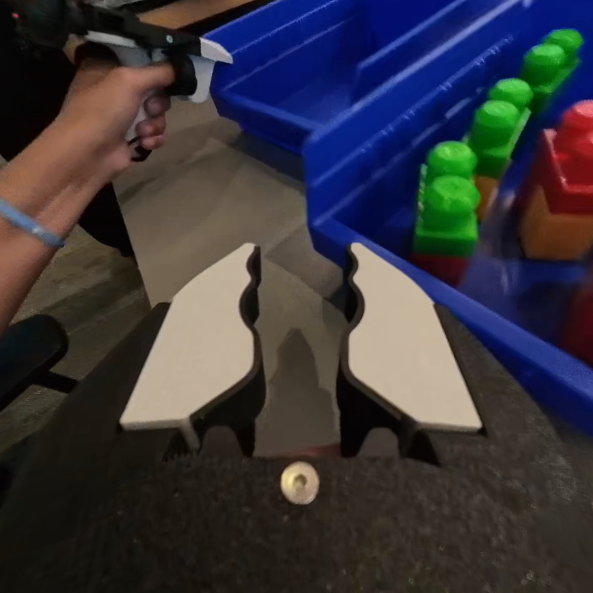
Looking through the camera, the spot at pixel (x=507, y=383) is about 70 millimeters away.
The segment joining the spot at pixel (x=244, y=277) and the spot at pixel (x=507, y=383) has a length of 77 millimeters.
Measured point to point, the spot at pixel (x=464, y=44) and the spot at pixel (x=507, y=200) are 123 millimeters apart.
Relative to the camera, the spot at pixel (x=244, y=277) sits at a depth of 103 millimeters.
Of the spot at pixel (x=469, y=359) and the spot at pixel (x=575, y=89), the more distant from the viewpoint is the spot at pixel (x=575, y=89).
